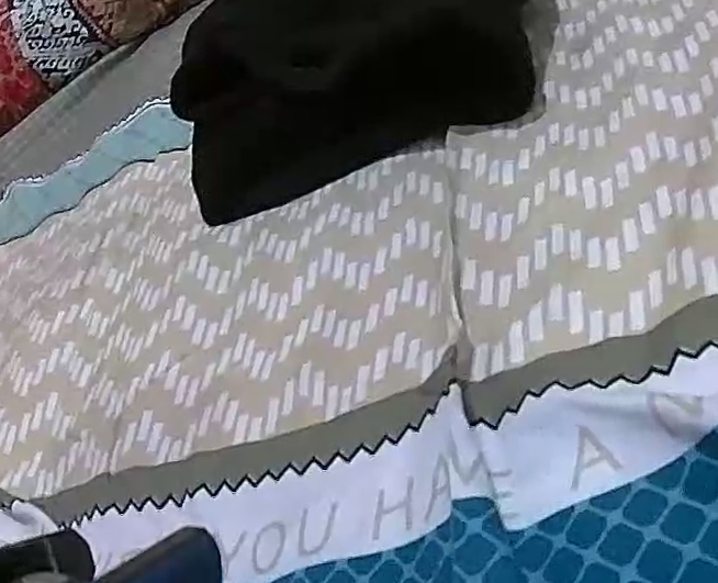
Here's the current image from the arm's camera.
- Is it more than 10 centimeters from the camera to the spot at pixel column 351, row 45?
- yes
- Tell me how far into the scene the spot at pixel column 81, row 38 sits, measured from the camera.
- approximately 67.8 centimeters
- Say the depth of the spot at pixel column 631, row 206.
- approximately 27.4 centimeters
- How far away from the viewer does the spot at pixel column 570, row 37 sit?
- approximately 37.6 centimeters
